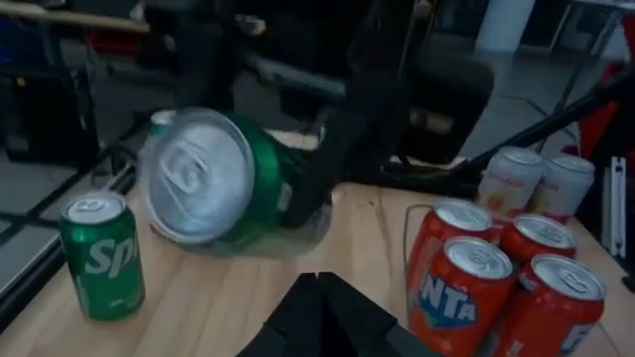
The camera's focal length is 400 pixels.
**Question:** in the frame, does the green Sprite can located at column 222, row 172 sit left or right of the red soda can located at column 456, row 218?
**Answer:** left

**Question:** For the green Sprite can located at column 222, row 172 to reach the red soda can located at column 456, row 218, which depth direction relative to the camera is needed: farther or closer?
**Answer:** farther

**Question:** Is the green Sprite can located at column 222, row 172 narrow enough for the robot's fingers, which open to 130 millimetres? True or false?
**Answer:** true

